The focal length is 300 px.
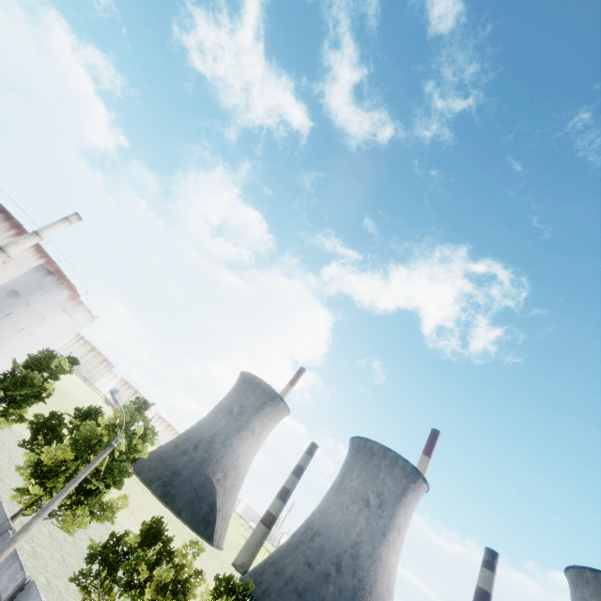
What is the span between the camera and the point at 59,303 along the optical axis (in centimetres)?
5012

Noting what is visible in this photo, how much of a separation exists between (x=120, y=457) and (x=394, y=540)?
265 feet

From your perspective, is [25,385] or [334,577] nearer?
[25,385]

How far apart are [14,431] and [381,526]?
7579 cm

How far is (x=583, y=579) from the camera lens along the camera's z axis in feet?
207

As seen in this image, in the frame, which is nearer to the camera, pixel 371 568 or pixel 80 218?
pixel 80 218

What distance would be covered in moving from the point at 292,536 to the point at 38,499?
79.2m

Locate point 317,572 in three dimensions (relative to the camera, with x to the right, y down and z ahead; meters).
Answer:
(3.74, 58.47, 64.62)

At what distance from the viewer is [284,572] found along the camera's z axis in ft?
216

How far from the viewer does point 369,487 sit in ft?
255

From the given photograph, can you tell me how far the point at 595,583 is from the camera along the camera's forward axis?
200ft

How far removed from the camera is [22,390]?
23703mm

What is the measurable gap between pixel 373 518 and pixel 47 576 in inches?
2833

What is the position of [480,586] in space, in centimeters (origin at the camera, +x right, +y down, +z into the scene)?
(4066, 6465, 6794)

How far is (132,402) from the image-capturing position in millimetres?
19672

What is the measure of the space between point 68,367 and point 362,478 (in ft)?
254

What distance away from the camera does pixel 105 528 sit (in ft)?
115

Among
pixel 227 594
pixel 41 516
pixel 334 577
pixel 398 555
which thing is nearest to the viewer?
pixel 41 516

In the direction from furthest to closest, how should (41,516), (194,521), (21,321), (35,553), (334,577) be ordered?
(194,521)
(334,577)
(21,321)
(35,553)
(41,516)

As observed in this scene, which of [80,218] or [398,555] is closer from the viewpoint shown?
[80,218]

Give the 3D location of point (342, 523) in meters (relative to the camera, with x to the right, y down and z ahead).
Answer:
(10.09, 53.85, 72.56)

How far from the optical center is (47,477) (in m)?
15.5

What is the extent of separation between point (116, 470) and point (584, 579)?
317 feet
